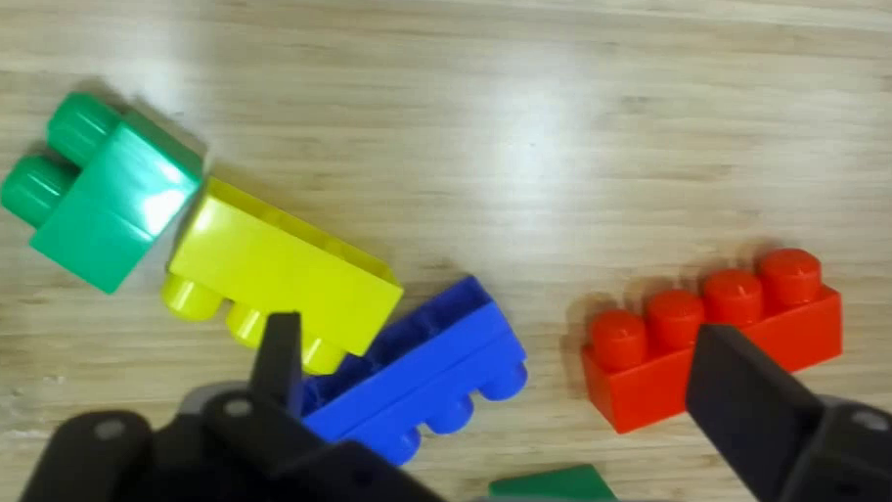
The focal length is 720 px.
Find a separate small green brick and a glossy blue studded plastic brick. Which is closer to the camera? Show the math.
Separate small green brick: pixel (569, 484), depth ≈ 40.4 cm
Glossy blue studded plastic brick: pixel (456, 323), depth ≈ 33.4 cm
Depths: 33.4 < 40.4
Closer: glossy blue studded plastic brick
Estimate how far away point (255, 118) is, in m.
0.31
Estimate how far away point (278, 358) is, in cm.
13.3
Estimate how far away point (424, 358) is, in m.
0.34
